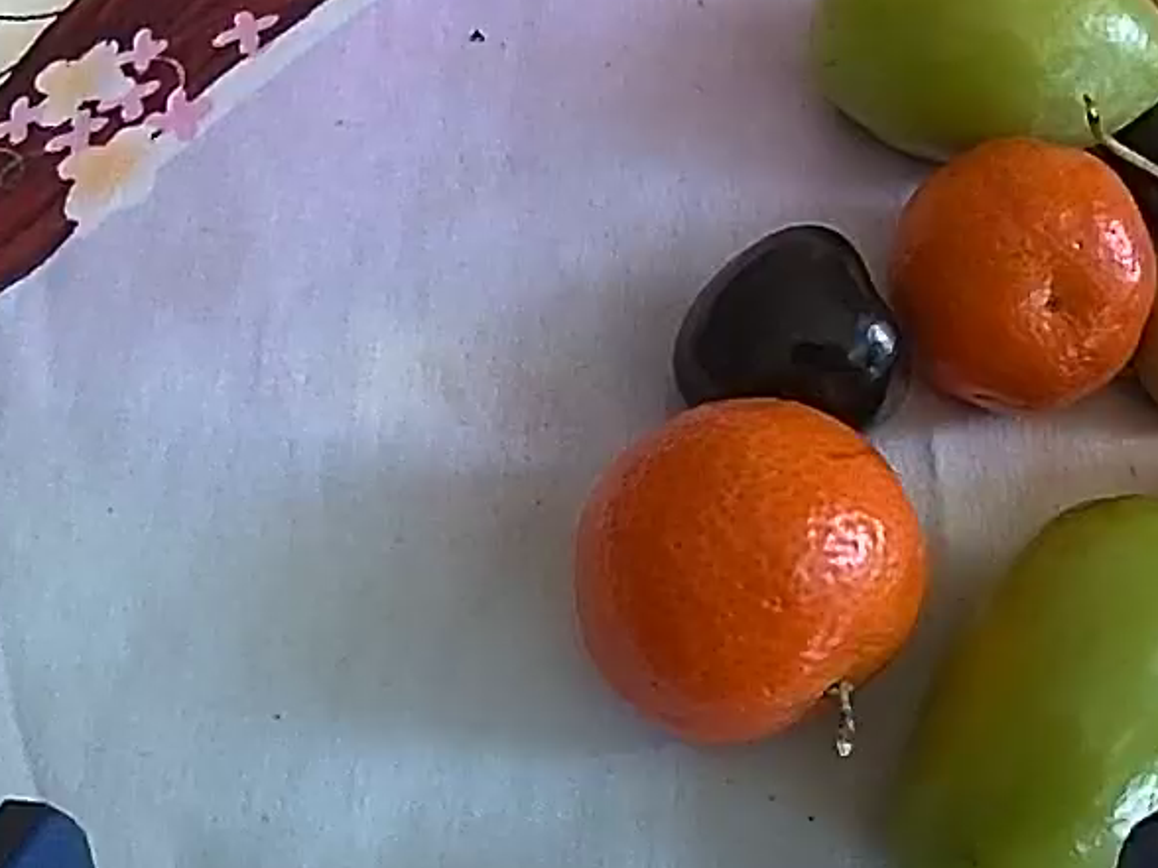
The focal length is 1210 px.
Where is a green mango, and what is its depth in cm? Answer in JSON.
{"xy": [1078, 711], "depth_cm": 12.5}
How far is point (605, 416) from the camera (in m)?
0.165
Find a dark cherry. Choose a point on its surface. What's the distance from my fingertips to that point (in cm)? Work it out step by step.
Where the fingertips would meet: pixel (594, 783), depth ≈ 13.1 cm
Dark cherry: pixel (794, 319), depth ≈ 15.0 cm
Forward = object depth - fingertip depth = 15.0 - 13.1 = 1.9 cm
Right of the fingertips ≈ 2.5 cm
Down from the fingertips ≈ -5.4 cm
Distance = √(forward² + right² + down²) = √(1.9² + 2.5² + (-5.4)²) = 6.2 cm
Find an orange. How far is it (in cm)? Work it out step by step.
Location: (751, 569)
Edges: (593, 658), (891, 471)
Size in pixels = √((891 - 593)² + (658 - 471)²) = 352 px
Actual size ≈ 3.9 cm
Depth = focal length × actual size / size in pixels = 1210 × 3.9 / 352 = 13.4 cm
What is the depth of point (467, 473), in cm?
16.2
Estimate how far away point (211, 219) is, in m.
0.175
